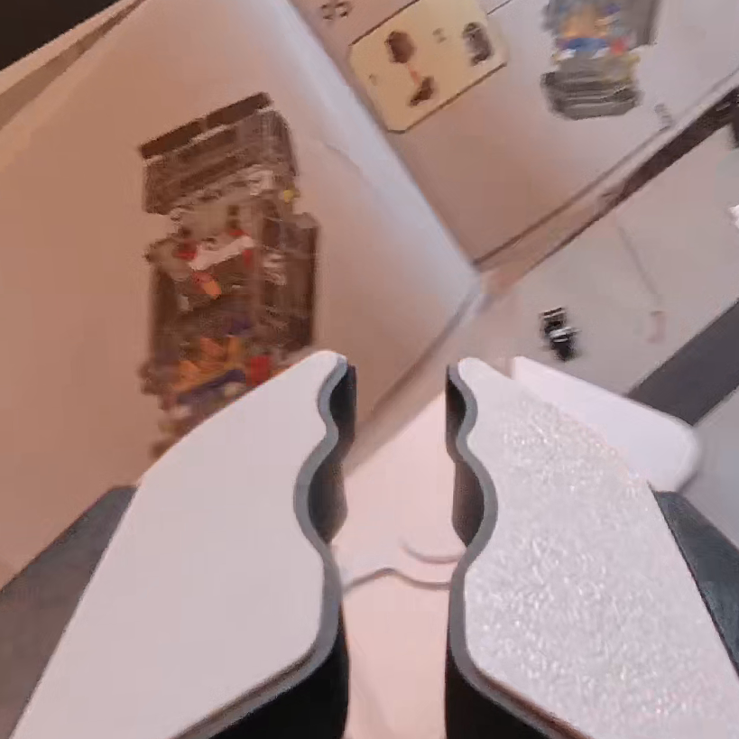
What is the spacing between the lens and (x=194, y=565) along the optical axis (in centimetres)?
8.1

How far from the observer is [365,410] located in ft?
0.72

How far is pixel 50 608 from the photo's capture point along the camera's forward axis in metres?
0.08

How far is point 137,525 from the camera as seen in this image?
0.09m

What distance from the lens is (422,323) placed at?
22.4 cm
